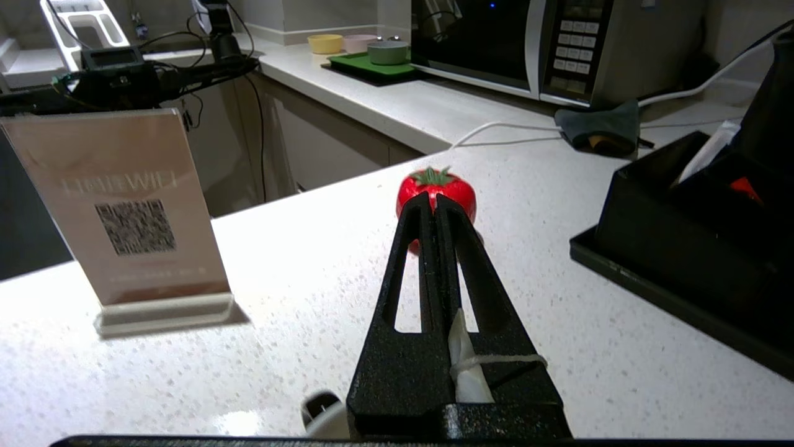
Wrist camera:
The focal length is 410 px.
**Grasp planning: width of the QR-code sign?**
approx. 4.3 cm

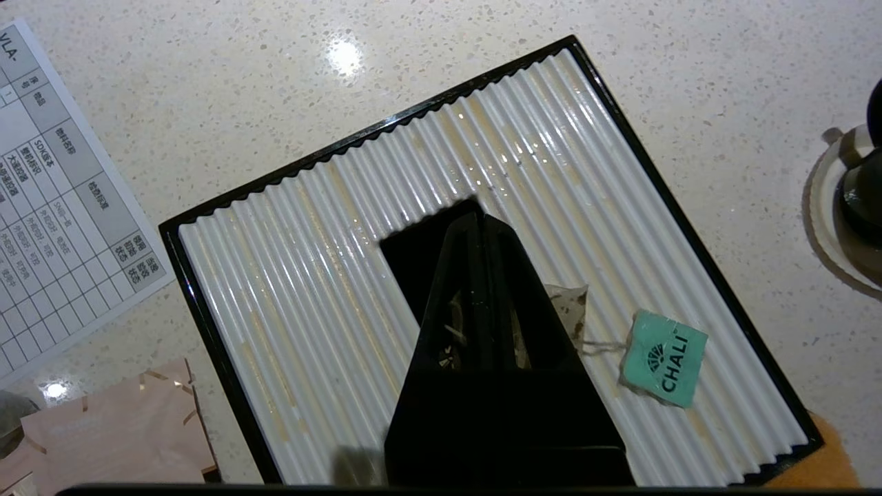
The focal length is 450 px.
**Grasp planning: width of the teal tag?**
approx. 1.9 cm

